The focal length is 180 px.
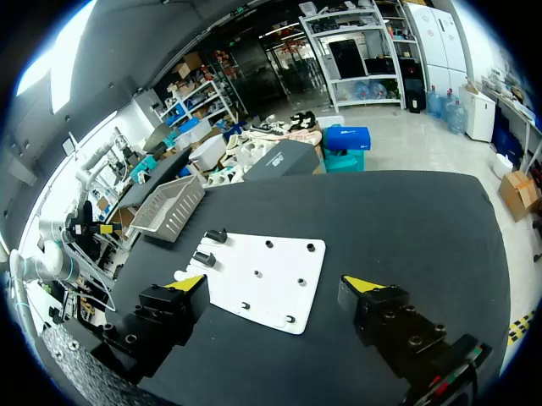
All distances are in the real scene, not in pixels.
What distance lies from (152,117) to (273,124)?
4619 millimetres

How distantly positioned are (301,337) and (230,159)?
119.7 cm

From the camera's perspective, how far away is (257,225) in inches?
15.40

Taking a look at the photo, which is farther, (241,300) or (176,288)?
(241,300)

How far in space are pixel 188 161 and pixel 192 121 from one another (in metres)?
1.385

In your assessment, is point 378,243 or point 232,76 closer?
point 378,243

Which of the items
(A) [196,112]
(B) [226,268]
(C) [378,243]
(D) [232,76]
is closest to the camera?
(C) [378,243]

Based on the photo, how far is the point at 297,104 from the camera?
3.459 metres

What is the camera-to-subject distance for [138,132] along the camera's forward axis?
11.073ft

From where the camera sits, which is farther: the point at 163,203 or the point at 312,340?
the point at 163,203

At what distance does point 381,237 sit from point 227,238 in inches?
12.17

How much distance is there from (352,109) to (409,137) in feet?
4.270

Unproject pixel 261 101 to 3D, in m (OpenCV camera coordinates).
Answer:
(-0.343, -2.870, 3.944)

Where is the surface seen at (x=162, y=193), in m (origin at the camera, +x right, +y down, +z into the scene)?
(-0.537, -0.092, 0.731)

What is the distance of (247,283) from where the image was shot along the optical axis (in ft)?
0.960

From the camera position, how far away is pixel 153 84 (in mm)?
3136

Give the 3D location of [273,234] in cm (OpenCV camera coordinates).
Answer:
(-0.3, 4.5, 35.6)

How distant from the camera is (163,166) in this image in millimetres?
1435

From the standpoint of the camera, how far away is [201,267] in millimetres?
362

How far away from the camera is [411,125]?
1.609 meters

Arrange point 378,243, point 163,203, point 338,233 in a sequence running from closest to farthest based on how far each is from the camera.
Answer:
point 378,243 → point 338,233 → point 163,203

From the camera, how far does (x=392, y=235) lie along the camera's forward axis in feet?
0.813

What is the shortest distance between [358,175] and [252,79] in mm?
4456
